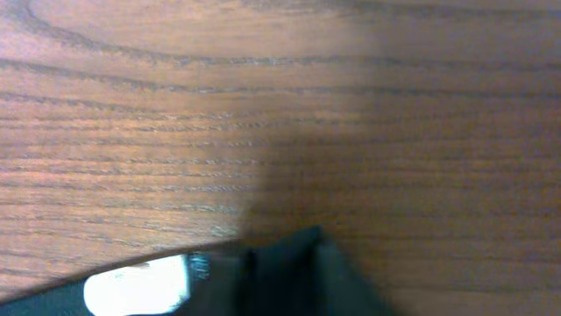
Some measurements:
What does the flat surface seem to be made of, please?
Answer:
It seems to be made of wood.
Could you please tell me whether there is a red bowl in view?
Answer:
No, there isn't.
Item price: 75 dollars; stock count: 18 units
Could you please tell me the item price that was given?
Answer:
75 dollars
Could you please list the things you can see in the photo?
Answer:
A brown surface with dark grain lines, and a blurry dark item with a bright white patch at the bottom edge.
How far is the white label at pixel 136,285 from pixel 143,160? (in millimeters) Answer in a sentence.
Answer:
It comes to 49 millimetres.
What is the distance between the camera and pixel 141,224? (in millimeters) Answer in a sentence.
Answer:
Its depth is about 113 millimetres.
